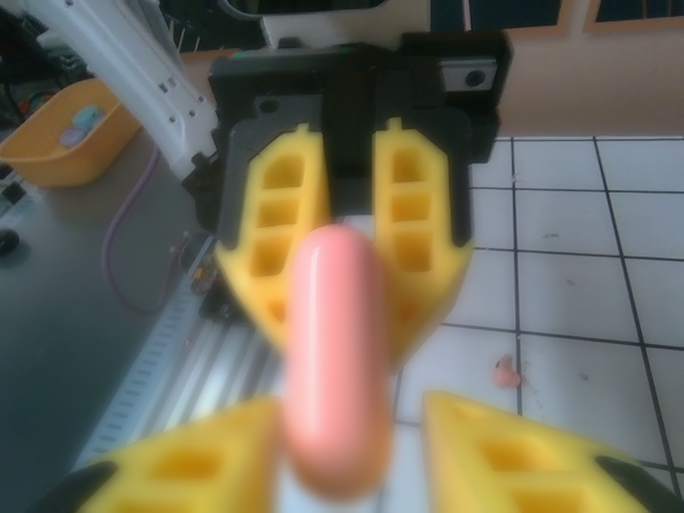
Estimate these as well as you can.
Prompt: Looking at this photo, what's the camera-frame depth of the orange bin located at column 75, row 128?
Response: about 30.0 inches

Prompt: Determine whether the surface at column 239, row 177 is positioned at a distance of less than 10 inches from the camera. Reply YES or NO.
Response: YES

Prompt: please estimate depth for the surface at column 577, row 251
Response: about 17.0 inches

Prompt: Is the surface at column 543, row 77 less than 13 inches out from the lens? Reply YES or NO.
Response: NO

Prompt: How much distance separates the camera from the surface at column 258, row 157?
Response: about 4.6 inches

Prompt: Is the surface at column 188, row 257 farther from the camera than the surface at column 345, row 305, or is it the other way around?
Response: the surface at column 188, row 257

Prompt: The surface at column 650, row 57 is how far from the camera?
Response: about 20.8 inches

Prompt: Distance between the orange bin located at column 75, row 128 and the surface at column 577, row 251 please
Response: about 32.7 inches

